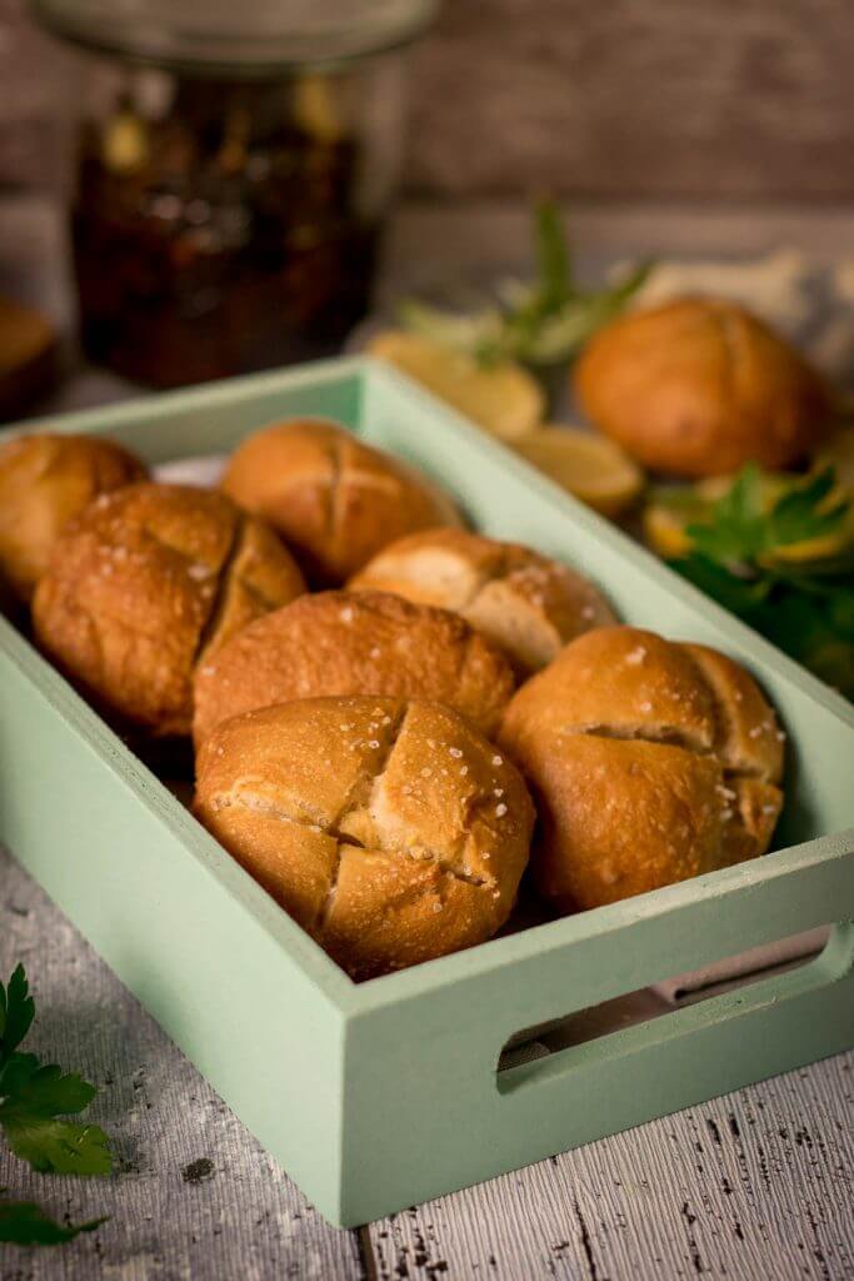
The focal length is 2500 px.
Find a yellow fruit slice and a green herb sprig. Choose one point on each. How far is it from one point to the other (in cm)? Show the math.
Yellow fruit slice: at (467, 382), depth ≈ 81.0 cm
Green herb sprig: at (530, 308), depth ≈ 85.3 cm
Gap across the image ≈ 3.7 cm
Depth gap = 85.3 - 81.0 = 4.3 cm
Total distance = √(gap across the image² + depth gap²) = √(3.7² + 4.3²) = 5.7 cm
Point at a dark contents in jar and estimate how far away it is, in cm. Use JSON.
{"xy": [218, 235], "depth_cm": 77.9}
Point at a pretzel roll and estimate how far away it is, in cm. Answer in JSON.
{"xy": [370, 822], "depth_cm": 56.1}
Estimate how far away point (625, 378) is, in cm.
78.8
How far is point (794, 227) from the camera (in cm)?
103.8
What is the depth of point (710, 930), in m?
0.559
